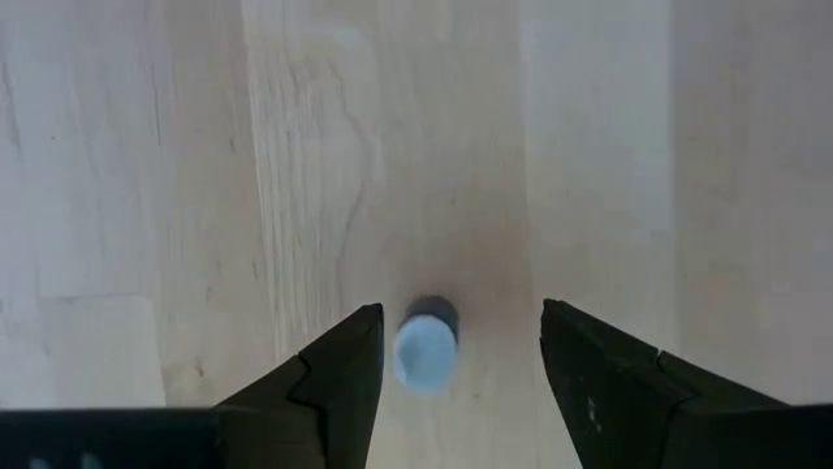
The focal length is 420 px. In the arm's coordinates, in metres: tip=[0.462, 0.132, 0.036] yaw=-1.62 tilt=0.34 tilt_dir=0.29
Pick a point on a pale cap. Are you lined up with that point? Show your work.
Pale cap: pixel (426, 351)
Where the gripper would land: (461, 296)
Error right in the image ≈ -0.009 m
Error up in the image ≈ -0.009 m
Image right, in the arm's axes = (cos(yaw), sin(yaw)) = (cos(-1.62), sin(-1.62)) = (-0.049, -0.999)
Image up, in the arm's axes = (-sin(yaw), cos(yaw)) = (0.999, -0.049)
Move = error right × image right + error up × image up = -0.009 × (-0.049, -0.999) + (-0.009) × (0.999, -0.049) = (-0.009, 0.009) m
Target = tip + move = (0.462, 0.132) + (-0.009, 0.009) = (0.453, 0.141) m
Distance to move = √((-0.009)² + 0.009²) = 0.013 m
Lined up (within 0.02 m)? 0.013 < 0.02, so yes
